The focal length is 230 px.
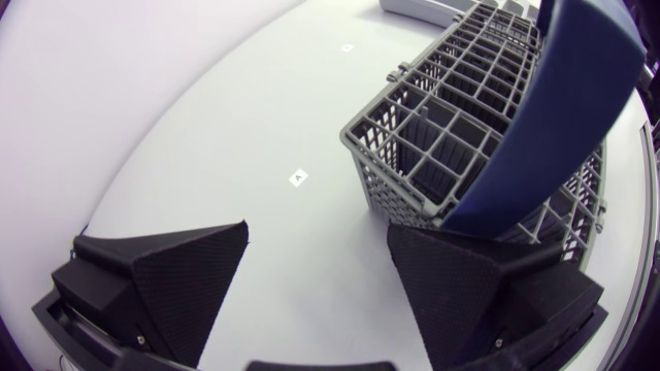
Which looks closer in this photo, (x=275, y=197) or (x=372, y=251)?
(x=372, y=251)

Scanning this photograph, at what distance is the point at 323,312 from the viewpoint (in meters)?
0.180

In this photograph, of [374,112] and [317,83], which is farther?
[317,83]

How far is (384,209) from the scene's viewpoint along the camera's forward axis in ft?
0.646

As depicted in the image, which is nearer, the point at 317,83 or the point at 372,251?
the point at 372,251

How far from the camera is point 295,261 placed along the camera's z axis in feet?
0.689

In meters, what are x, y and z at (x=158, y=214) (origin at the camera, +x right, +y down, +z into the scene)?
(-0.248, 0.072, 0.290)

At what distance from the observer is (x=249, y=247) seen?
0.229 metres

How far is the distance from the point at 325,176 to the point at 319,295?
12.0 centimetres

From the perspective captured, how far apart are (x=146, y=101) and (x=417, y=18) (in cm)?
56.5

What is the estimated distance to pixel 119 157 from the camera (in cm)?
38.6

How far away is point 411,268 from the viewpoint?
0.262 feet

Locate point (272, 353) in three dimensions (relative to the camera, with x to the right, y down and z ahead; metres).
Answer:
(-0.046, 0.178, 0.168)

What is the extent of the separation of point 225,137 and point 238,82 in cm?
12.2

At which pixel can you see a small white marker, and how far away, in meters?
(297, 178), 0.252 meters

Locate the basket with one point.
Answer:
(443, 155)

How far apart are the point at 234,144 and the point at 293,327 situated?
9.35 inches

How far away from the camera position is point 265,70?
0.371 metres

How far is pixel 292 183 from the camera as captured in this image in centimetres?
25.1
